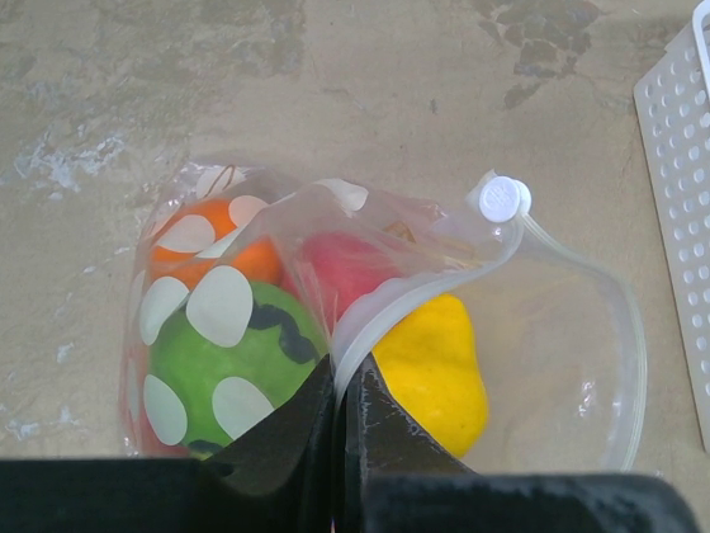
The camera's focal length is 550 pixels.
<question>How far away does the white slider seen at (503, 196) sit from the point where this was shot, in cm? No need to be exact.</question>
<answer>approximately 18 cm</answer>
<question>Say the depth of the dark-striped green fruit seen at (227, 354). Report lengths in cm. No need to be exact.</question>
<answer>approximately 21 cm</answer>
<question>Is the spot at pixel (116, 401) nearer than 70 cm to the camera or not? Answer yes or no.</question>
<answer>yes</answer>
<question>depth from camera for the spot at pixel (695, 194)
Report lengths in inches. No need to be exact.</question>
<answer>approximately 13 in</answer>
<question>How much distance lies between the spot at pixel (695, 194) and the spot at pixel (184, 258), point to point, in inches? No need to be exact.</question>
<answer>approximately 12 in</answer>
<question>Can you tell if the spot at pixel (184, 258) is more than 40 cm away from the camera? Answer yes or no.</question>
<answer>no</answer>
